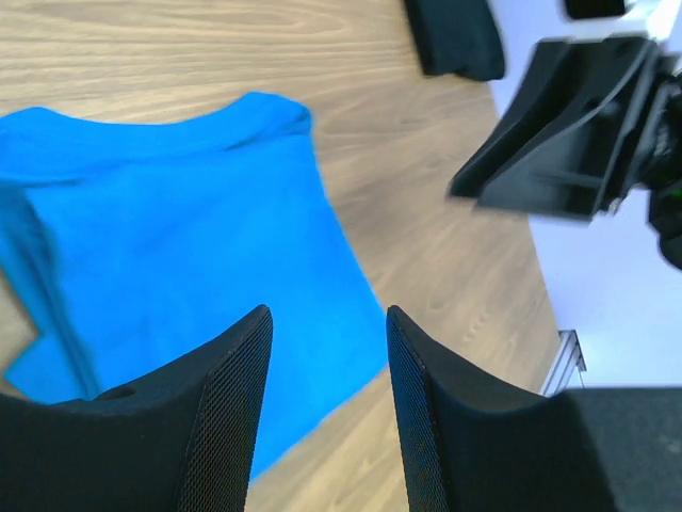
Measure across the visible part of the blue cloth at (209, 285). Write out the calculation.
Actual size ≈ 24.5 cm
Edge pixels: (20, 297), (364, 277)
Apparent size = √((364 - 20)² + (297 - 277)²) = 345 px
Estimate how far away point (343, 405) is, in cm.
34.8
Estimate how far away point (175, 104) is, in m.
0.274
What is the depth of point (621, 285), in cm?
71.3
